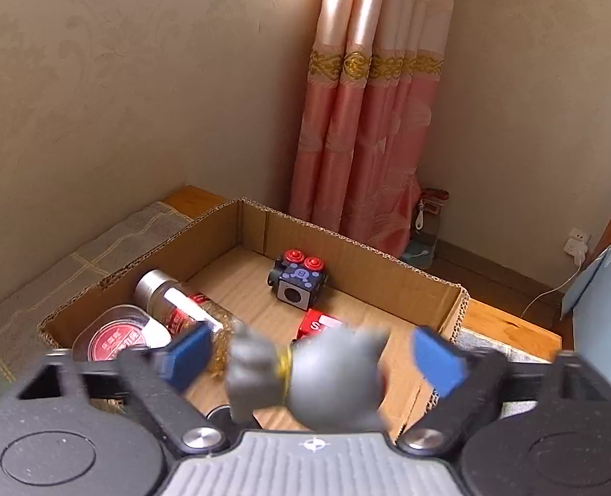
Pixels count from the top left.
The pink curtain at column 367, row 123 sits 0.726 meters from the camera.
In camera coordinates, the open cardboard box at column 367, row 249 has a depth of 0.351 meters.
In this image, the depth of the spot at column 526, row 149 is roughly 1.086 meters.
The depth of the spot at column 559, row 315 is 1.096 meters.
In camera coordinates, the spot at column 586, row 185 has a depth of 1.019 meters.
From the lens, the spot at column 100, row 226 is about 0.428 meters away.
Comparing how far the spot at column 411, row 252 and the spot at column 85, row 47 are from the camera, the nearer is the spot at column 85, row 47.
